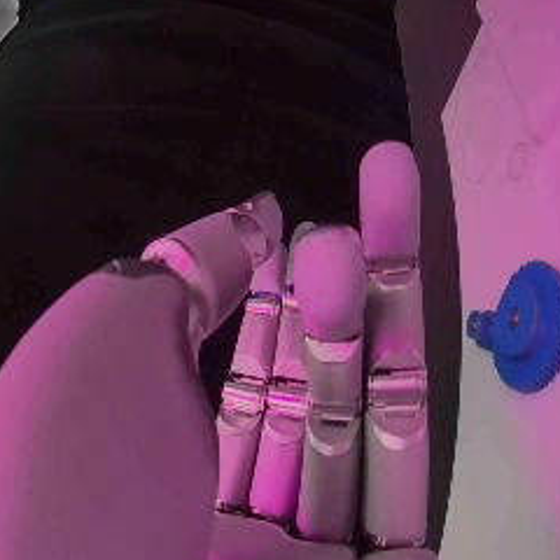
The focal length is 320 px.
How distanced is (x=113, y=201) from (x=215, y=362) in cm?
41.7

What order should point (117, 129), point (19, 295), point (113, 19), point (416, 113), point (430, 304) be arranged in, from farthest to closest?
1. point (113, 19)
2. point (117, 129)
3. point (19, 295)
4. point (416, 113)
5. point (430, 304)

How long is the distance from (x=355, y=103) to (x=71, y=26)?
3.569 ft

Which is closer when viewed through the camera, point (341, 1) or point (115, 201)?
point (115, 201)

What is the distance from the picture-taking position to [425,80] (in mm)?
404

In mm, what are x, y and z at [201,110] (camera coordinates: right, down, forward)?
(-195, -374, 819)

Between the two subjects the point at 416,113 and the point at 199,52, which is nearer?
the point at 416,113

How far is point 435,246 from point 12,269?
868mm

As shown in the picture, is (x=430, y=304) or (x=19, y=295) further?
(x=19, y=295)

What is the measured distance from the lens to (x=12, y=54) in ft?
2.960

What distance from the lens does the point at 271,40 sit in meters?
0.949

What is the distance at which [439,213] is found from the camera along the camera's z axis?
0.340 metres

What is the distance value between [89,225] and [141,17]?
739 millimetres

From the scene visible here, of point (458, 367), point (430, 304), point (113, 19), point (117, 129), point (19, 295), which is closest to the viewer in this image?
point (458, 367)

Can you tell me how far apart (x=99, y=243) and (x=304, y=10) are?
0.950 meters

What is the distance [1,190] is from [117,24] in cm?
65.5

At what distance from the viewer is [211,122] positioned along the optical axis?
808 mm

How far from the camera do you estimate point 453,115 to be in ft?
1.069

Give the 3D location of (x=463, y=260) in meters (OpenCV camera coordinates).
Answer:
(0.172, -0.018, 0.282)

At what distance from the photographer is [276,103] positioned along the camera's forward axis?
0.852 m

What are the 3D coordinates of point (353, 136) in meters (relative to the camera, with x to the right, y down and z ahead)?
(0.205, -0.304, 0.842)

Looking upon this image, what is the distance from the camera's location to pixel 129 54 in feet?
2.920

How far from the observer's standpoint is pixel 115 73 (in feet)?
2.807
